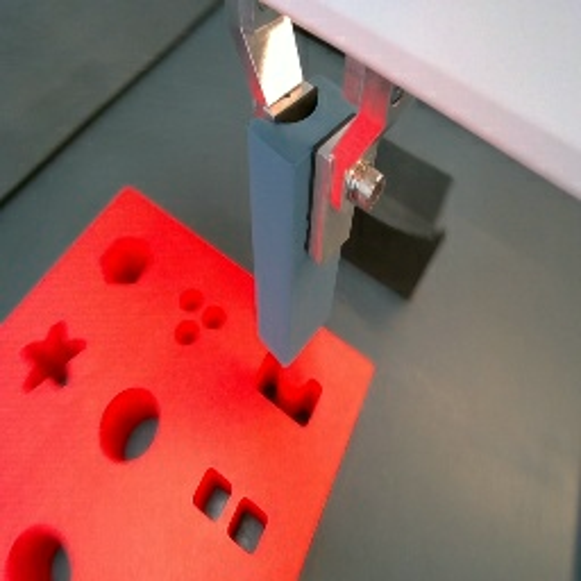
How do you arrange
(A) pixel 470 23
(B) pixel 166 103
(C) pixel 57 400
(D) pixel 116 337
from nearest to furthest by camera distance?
(A) pixel 470 23 < (C) pixel 57 400 < (D) pixel 116 337 < (B) pixel 166 103

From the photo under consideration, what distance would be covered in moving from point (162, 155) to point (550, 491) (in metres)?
0.421

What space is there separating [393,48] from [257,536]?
0.235m

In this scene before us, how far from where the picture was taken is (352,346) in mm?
311

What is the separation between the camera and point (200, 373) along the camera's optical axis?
0.781ft

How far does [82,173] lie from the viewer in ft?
1.188

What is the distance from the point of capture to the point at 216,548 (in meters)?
0.198

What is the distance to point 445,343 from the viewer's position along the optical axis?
0.319 meters

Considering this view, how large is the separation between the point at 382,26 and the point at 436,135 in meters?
0.415

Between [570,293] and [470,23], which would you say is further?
[570,293]

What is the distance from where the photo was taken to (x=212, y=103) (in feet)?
1.389

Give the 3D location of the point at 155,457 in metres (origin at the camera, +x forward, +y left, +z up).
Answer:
(0.214, 0.078, -0.075)

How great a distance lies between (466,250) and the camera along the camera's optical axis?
0.363m

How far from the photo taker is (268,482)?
21.4 centimetres

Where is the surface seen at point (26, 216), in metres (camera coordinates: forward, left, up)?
(0.336, 0.246, 0.055)

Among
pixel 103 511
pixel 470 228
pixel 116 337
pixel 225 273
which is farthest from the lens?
pixel 470 228

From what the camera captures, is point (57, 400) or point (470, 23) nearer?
point (470, 23)

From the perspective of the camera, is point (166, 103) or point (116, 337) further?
point (166, 103)

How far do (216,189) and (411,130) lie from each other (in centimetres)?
24.5

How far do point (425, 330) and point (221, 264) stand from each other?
188 mm

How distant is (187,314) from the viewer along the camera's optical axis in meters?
0.255

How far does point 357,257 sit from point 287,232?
216 mm

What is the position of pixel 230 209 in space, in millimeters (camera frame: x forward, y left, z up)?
(361, 54, 63)
